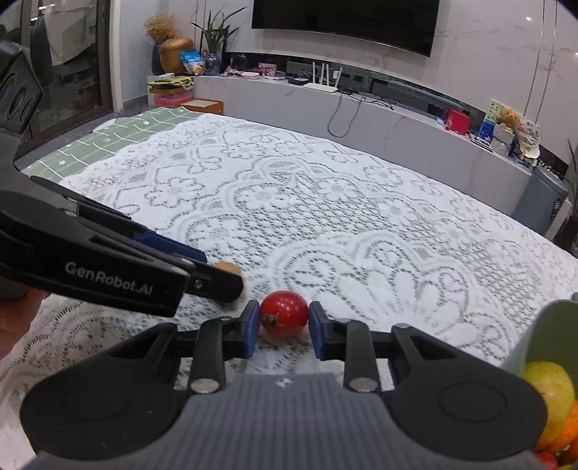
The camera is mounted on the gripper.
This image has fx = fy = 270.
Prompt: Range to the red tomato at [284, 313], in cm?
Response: Approximately 13.6 cm.

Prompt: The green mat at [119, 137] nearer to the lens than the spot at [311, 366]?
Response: No.

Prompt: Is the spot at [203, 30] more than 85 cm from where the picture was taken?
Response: Yes.

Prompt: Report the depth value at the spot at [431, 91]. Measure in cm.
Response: Looks like 133.6 cm.

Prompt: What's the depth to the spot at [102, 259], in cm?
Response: Close to 7.0 cm.

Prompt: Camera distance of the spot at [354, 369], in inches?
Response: Approximately 2.5 in.

